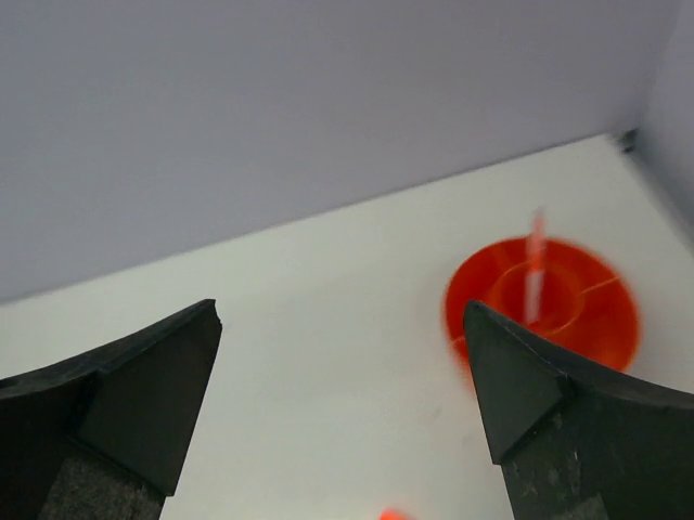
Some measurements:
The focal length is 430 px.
Would the spot at (102, 102) be more than 600 mm from the camera in this shot?
(a) Yes (b) No
(b) No

How do the spot at (298, 339) and the spot at (111, 78) compare, which is closer to the camera?
(a) the spot at (111, 78) (b) the spot at (298, 339)
(a) the spot at (111, 78)

Work out how far the spot at (638, 107) is from the camera's viewpoint.
(a) 1877 mm (b) 512 mm (c) 981 mm
(b) 512 mm

Find the distance between the spot at (420, 373) and the camera.
(a) 435 mm (b) 2021 mm (c) 938 mm (d) 4353 mm
(a) 435 mm

Tell me the distance between the spot at (638, 107) and the spot at (625, 245).
(a) 75 mm (b) 119 mm (c) 189 mm
(c) 189 mm

From the camera, how far is the spot at (126, 89)?
(a) 242 mm (b) 418 mm (c) 140 mm
(b) 418 mm

Estimate the camera's range to the spot at (625, 245).
(a) 724 mm (b) 450 mm
(b) 450 mm

